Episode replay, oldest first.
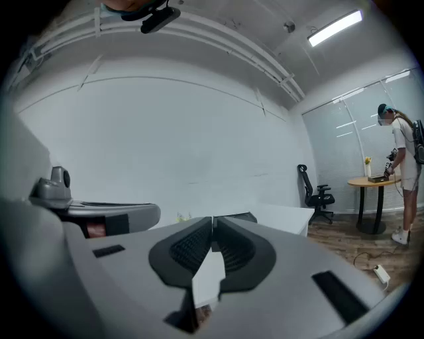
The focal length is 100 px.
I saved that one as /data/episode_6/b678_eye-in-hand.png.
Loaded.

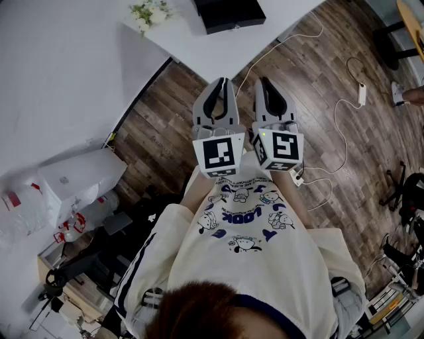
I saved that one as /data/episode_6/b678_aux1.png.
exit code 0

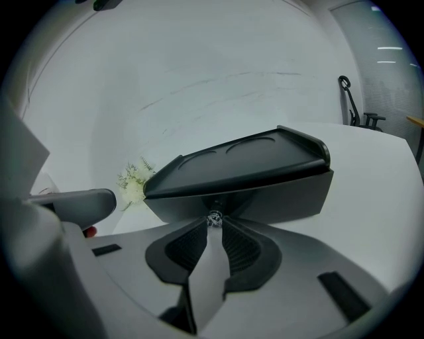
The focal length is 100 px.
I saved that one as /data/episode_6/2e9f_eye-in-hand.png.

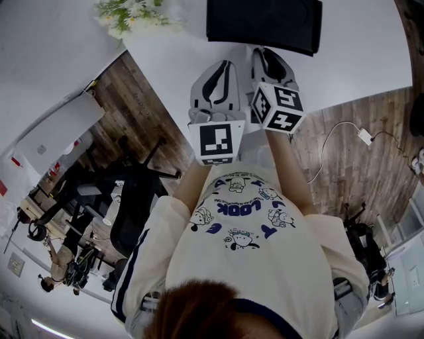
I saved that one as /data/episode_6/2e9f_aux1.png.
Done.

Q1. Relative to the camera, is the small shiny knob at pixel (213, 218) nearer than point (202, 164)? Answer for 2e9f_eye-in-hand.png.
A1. yes

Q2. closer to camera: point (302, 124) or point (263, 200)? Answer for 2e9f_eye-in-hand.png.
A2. point (263, 200)

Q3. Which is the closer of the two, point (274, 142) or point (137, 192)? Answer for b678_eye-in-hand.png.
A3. point (137, 192)

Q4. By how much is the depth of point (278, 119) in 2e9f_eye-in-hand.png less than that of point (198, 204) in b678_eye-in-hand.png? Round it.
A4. 27 cm

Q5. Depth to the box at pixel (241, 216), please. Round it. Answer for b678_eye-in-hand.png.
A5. 54 cm

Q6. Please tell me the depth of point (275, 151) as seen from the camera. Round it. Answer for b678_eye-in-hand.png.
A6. 132 cm

